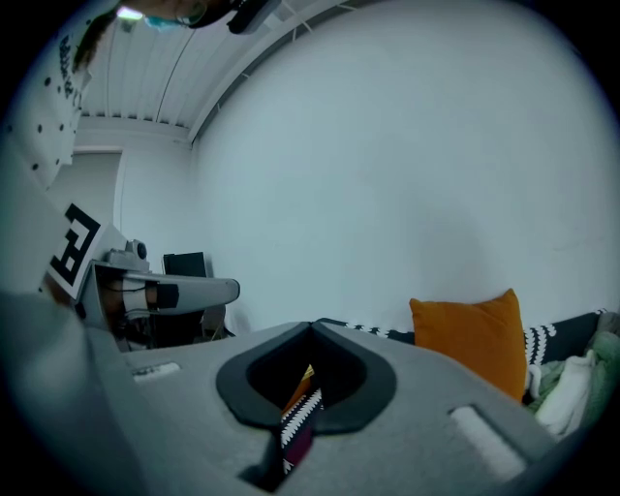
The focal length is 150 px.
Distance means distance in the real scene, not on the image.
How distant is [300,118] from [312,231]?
58.4 centimetres

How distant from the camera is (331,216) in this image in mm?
573

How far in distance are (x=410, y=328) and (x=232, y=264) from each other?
3.908 ft

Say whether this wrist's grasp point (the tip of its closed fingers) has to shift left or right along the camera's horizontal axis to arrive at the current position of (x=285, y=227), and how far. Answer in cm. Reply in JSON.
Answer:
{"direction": "left", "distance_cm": 12.4}

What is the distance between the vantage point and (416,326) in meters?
0.330

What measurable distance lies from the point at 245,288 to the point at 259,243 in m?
0.394

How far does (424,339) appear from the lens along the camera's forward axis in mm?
288

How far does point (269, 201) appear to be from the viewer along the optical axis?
0.759 metres

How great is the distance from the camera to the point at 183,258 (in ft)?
3.627

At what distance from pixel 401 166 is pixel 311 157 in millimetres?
377

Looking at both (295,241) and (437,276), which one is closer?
(437,276)

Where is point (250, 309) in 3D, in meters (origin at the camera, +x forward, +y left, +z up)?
(1.011, 0.461, -0.454)

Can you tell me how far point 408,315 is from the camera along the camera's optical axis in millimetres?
436

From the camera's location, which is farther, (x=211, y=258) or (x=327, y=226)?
(x=211, y=258)

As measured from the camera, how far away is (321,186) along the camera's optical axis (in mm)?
583

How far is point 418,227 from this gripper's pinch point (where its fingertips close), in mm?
472

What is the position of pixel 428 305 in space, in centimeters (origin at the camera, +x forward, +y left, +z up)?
(33.4, -32.9, -15.9)

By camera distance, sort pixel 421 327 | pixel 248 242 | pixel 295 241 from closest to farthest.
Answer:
pixel 421 327
pixel 295 241
pixel 248 242

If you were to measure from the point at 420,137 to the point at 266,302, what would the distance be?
1100 millimetres

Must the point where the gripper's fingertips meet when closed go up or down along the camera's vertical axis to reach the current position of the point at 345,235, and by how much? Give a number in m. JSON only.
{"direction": "up", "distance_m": 0.104}

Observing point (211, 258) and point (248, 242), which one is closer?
point (248, 242)

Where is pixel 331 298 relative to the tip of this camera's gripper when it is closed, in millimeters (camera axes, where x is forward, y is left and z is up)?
(503, -93, -161)

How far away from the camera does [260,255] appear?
853 millimetres

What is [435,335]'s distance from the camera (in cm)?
27.2

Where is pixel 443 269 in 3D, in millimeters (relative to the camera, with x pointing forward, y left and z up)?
(368, -413, -65)

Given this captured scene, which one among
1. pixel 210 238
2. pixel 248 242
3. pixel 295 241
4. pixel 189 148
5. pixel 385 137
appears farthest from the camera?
pixel 189 148

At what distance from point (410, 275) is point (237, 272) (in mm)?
1081
